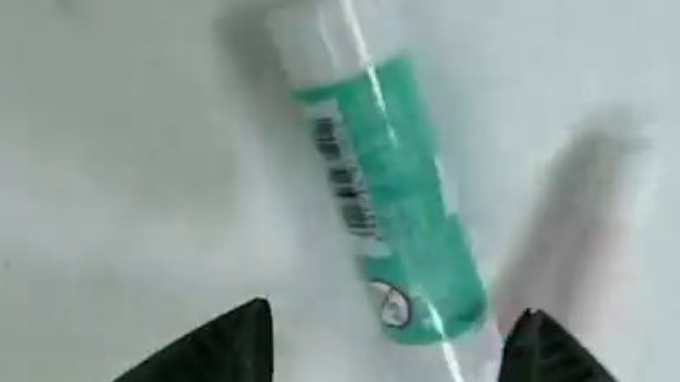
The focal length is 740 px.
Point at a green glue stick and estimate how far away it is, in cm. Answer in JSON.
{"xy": [343, 41], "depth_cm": 13.2}
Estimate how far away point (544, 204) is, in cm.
15.5
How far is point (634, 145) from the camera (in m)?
0.151
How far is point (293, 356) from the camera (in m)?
0.164
